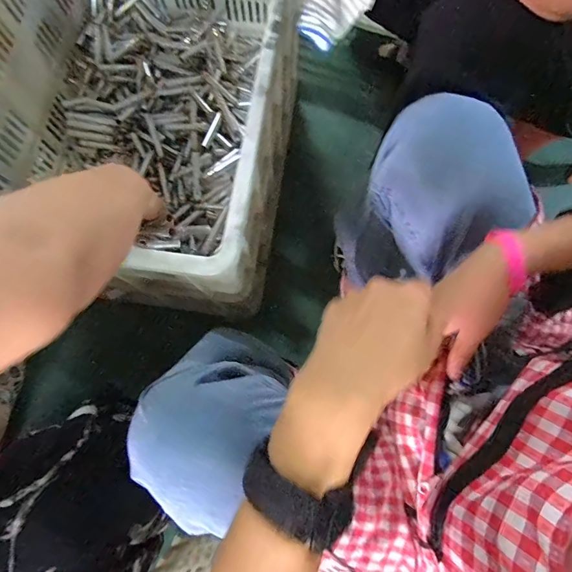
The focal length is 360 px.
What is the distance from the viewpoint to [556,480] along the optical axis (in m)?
0.19

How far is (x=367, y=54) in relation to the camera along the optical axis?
35.41 inches

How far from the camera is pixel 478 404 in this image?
0.34 m

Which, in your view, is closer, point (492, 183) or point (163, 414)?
point (163, 414)

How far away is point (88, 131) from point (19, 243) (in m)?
0.57

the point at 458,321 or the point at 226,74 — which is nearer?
the point at 458,321

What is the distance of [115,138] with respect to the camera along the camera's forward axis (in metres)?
0.72

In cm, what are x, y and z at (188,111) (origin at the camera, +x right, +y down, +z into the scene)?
(-19.5, -34.9, 72.8)

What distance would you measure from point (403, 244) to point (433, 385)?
0.591ft

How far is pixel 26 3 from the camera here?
608mm

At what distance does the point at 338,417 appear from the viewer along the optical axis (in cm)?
19.3

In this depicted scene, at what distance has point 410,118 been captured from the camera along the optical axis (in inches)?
16.09

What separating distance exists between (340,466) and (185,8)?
3.102 ft

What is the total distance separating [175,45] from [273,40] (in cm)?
39.6

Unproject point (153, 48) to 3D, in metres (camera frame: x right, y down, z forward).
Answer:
(-0.282, -0.503, 0.773)

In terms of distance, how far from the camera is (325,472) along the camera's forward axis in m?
0.19

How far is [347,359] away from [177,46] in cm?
81.3

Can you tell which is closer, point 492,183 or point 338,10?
point 492,183

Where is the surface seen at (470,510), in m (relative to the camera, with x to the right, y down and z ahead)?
(0.117, 0.143, 0.231)

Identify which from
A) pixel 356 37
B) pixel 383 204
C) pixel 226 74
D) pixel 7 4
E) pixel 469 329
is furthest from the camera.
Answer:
pixel 356 37

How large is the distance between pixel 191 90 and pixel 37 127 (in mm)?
290

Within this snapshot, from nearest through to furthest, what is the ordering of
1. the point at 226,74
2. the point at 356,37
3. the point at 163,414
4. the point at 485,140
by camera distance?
the point at 163,414, the point at 485,140, the point at 226,74, the point at 356,37

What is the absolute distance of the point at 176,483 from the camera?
0.29 m
